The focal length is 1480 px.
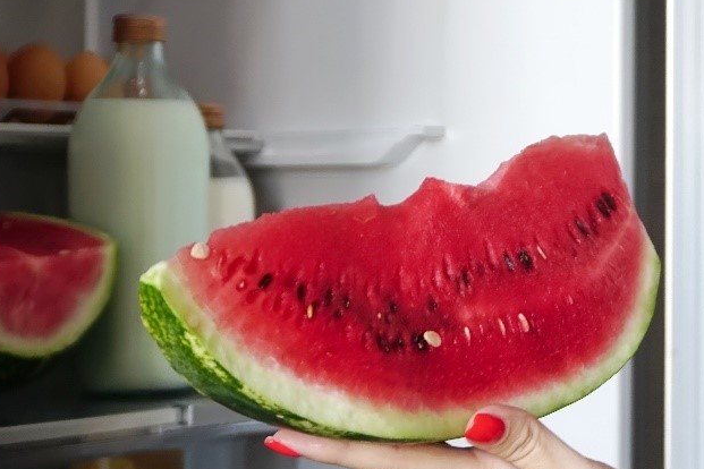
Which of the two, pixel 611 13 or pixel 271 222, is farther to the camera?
pixel 611 13

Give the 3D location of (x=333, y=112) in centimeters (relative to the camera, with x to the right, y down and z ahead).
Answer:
(-2, -12, 152)

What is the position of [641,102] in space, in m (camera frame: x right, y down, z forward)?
(0.28, -0.13, 1.41)

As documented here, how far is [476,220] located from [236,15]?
725 millimetres

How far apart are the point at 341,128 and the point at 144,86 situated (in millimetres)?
268

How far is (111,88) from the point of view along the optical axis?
1299mm

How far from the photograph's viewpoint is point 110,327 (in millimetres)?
1306

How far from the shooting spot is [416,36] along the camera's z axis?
4.85 ft

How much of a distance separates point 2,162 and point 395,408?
0.73m

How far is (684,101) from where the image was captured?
53.6 inches

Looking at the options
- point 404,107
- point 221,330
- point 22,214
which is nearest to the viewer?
point 221,330

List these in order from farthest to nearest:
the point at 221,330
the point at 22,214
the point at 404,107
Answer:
the point at 404,107 → the point at 22,214 → the point at 221,330

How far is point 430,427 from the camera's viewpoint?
33.2 inches

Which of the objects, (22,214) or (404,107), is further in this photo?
(404,107)

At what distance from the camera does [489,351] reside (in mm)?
880

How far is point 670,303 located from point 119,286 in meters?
0.50

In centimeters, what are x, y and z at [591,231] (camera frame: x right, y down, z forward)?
(15, 0, 94)

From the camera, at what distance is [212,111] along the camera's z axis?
4.56 feet

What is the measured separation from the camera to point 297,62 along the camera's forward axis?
1.56 m

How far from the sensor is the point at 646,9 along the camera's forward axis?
143 centimetres

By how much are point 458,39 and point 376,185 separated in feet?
0.55

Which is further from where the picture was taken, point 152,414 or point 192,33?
point 192,33

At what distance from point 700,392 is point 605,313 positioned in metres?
0.51
